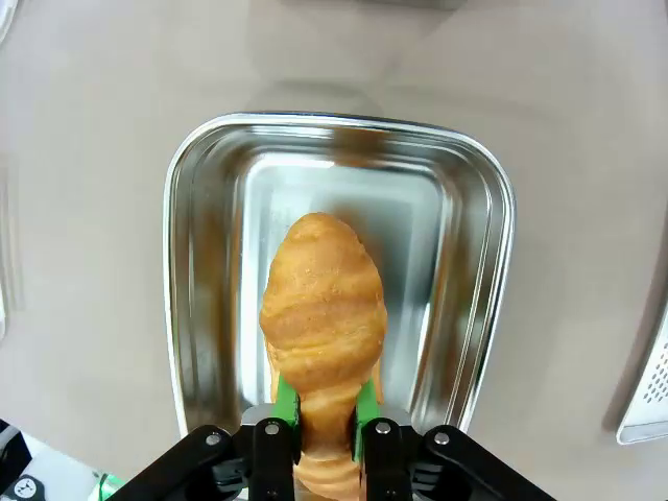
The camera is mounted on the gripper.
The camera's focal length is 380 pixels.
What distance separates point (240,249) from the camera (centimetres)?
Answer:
18.3 centimetres.
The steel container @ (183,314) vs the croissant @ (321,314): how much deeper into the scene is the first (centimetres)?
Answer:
3.6 centimetres.
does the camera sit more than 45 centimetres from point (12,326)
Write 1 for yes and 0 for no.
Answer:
0
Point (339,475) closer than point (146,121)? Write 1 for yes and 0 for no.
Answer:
1
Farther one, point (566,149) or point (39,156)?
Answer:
Point (39,156).
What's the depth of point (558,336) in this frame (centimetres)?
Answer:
18.6 centimetres.
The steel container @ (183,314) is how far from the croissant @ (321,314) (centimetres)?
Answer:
7.1 centimetres.
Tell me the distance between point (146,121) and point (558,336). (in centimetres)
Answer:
25.7 centimetres.
